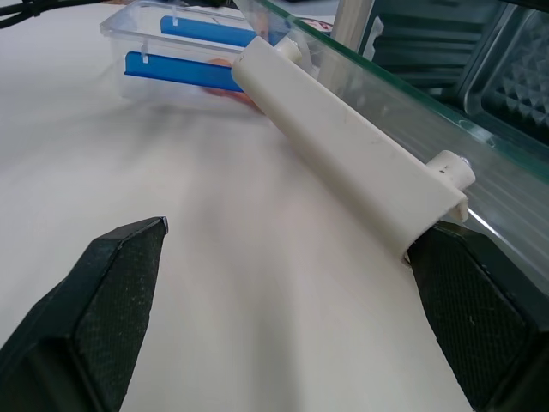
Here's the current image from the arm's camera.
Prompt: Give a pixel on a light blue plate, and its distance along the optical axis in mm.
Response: Not found

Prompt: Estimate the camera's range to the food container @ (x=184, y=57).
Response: 303 mm

